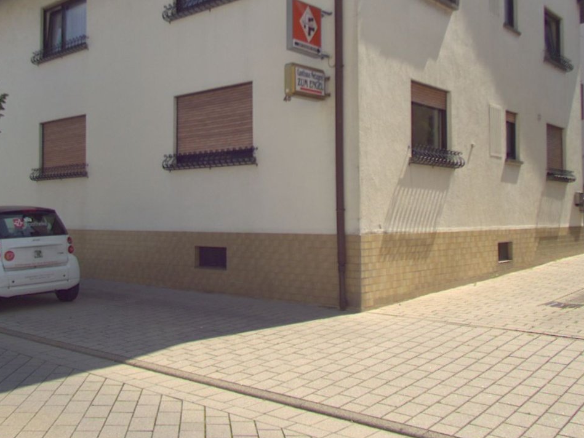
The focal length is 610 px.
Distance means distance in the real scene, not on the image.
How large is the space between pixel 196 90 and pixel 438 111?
4389 millimetres

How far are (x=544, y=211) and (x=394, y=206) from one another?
6852 millimetres

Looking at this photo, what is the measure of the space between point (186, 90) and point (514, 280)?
22.4 feet

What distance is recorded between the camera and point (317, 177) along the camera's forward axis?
9283mm

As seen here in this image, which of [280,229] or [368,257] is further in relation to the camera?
[280,229]

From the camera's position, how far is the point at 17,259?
28.7 feet

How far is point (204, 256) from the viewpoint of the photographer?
11.0 m

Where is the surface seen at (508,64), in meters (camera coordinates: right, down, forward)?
(4.47, -3.14, 13.23)

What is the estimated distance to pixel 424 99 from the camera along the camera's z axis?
10589mm

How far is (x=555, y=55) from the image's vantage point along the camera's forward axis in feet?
49.6

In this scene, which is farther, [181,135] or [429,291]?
[181,135]

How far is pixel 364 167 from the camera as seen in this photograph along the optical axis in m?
8.86

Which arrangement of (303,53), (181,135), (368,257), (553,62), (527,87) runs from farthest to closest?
(553,62) > (527,87) > (181,135) > (303,53) > (368,257)

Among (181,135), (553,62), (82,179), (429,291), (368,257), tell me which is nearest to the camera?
(368,257)

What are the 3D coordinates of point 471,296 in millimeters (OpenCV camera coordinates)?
(2741, 1153, 9930)

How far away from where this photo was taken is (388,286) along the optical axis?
9272 mm

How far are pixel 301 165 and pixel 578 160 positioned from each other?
1052 cm

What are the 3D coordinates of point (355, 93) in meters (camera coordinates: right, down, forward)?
(0.90, -1.75, 8.89)

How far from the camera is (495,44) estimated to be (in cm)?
1273

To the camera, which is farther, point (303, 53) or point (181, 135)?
point (181, 135)

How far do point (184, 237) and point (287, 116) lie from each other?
10.0 ft

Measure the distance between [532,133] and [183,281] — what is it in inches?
335

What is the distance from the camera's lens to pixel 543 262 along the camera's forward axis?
47.8ft
